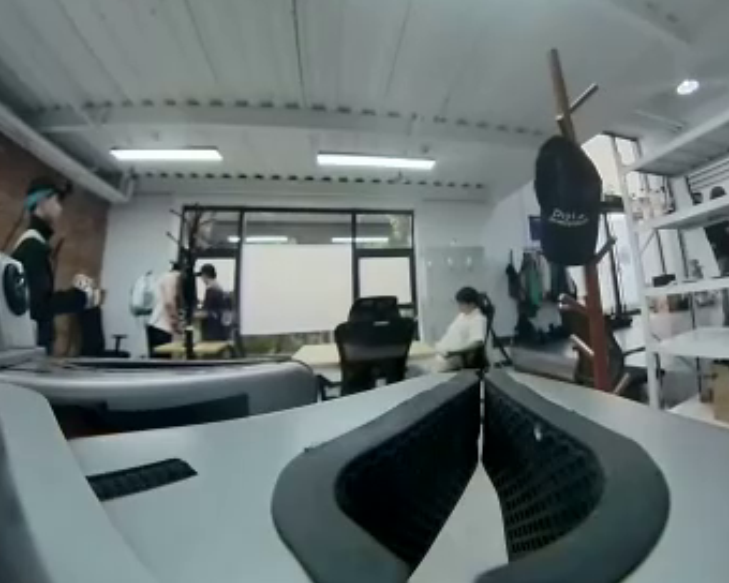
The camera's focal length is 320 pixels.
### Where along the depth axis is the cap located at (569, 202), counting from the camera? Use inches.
around 20.0 in

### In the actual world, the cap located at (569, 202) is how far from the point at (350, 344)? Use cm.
around 152.6 cm

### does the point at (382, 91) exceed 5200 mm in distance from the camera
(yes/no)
no

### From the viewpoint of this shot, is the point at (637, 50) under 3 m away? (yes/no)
yes

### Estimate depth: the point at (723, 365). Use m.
around 1.012 m

